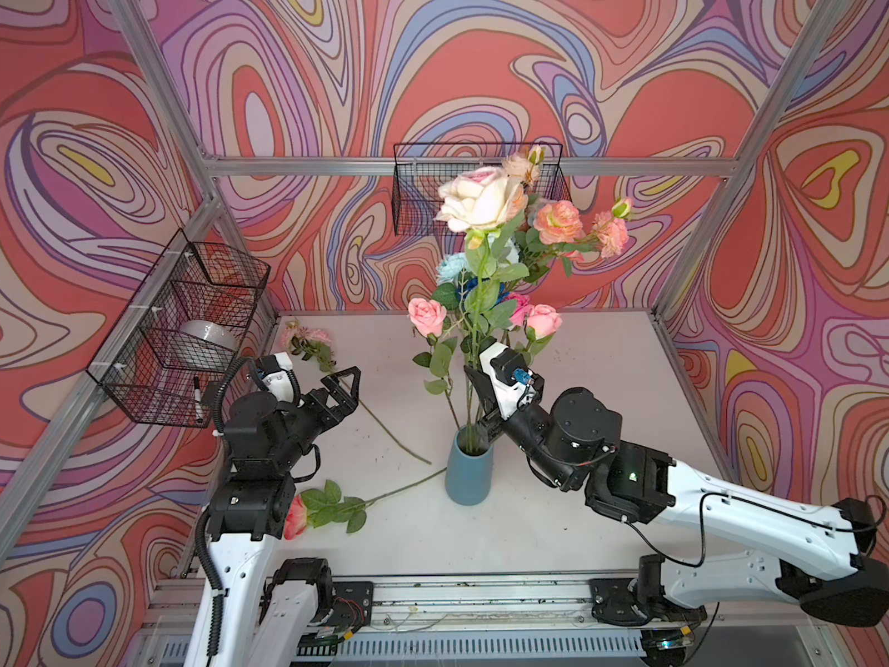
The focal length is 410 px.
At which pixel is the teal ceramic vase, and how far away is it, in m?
(468, 482), 0.891 m
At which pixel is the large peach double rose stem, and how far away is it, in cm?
(559, 229), 66.7 cm
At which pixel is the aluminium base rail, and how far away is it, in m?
(513, 621), 0.738 m
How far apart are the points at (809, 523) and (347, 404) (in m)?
0.563
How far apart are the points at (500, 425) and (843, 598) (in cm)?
37.7
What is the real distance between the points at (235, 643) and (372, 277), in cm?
92.9
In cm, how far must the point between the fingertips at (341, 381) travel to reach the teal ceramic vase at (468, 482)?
37.7
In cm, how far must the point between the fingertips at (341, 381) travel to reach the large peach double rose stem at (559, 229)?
44.5
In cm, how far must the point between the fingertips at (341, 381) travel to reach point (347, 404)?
10.5
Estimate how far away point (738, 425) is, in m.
0.955
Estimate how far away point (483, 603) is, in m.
0.756
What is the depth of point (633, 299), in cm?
127.5
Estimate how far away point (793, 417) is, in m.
0.791
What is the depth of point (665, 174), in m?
0.986
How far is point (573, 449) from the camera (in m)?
0.419
